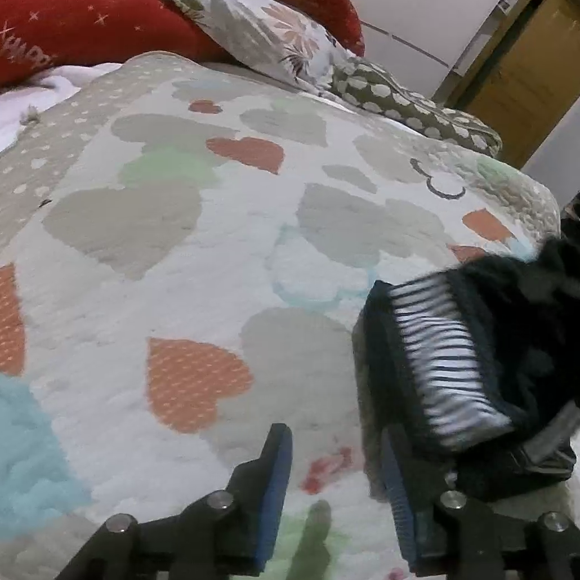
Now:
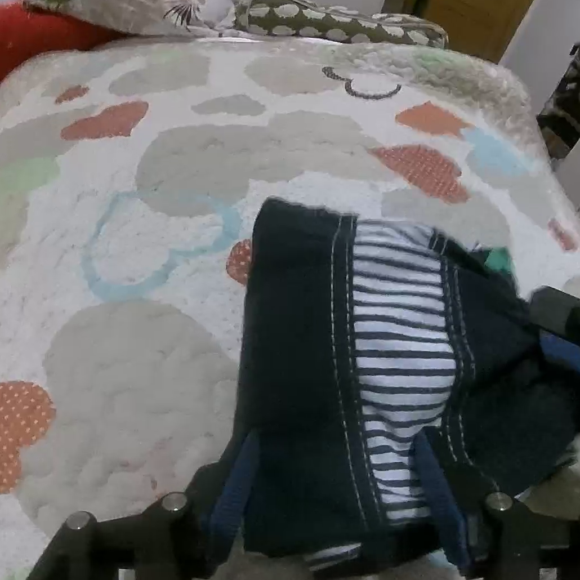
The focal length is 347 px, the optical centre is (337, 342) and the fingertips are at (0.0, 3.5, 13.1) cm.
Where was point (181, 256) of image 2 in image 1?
[345, 293]
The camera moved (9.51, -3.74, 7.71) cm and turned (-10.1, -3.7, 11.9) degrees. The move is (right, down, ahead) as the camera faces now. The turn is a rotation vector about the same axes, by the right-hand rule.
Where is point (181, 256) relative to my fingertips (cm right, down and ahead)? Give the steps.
Same point in image 1: (345, 293)
Lens distortion: too large to triangulate
Estimated depth ~ 17.0 cm
Right of the camera ~ -8.4 cm
Down from the camera ~ -4.7 cm
Offset = (right, down, depth) - fingertips = (-8.4, -4.7, 17.0) - (0.0, 3.5, 13.1) = (-8.4, -8.2, 3.9) cm
If I closed now, would that point be between the fingertips? no
